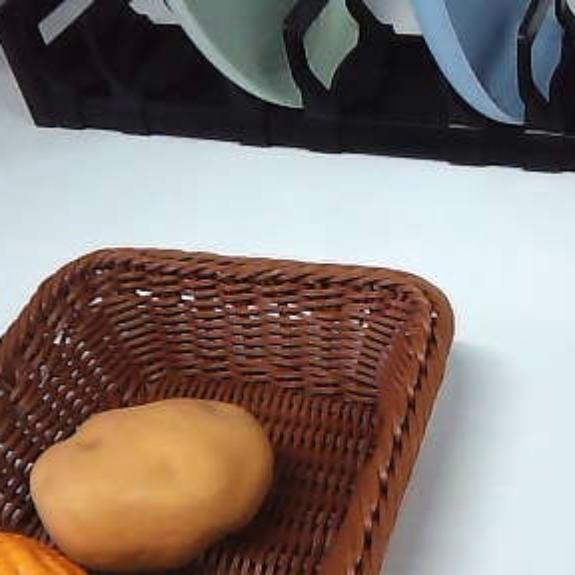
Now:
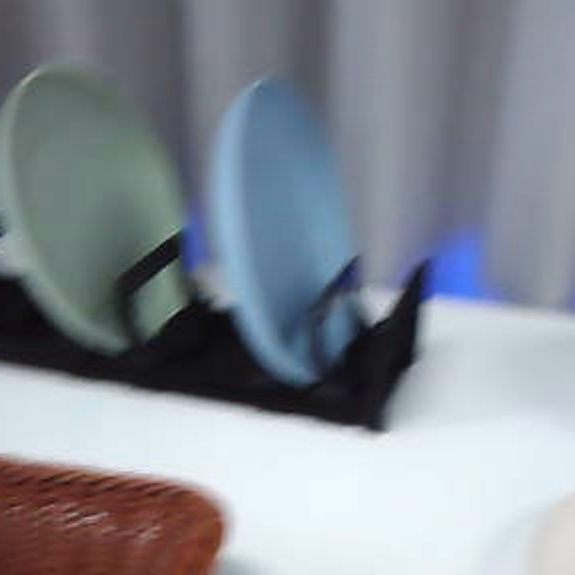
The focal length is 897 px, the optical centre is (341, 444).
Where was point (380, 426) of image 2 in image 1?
out of view
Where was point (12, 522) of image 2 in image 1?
[220, 323]
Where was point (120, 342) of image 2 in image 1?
[297, 97]
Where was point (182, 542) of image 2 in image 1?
[402, 338]
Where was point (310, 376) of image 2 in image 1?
[515, 114]
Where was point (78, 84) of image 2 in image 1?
out of view
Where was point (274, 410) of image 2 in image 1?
[475, 161]
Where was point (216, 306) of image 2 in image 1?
[394, 37]
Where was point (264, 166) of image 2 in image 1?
out of view
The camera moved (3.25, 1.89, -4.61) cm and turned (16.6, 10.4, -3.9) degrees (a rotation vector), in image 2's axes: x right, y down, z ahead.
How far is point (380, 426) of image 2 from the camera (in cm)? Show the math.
Match in image 1: out of view, so can't triangulate
Depth by eye: about 62.0 cm
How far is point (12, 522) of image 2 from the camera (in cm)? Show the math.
Match in image 1: (220, 323)
Lens distortion: small
Corrected for the turn = (220, 323) rotated by (-16.6, -10.4, 3.9) degrees = (47, 572)
Shift in y = 572 - 522 = 50 px
Pixels from centre = 572 - 444 = 128 px
Depth = (focal length * move down - pixels from centre * move ahead) / shift = (897 * 1.89 - 128 * (-4.61)) / 50 = (1695.33 - (-590.08)) / 50 = 2285.41 / 50 = 45.7 cm
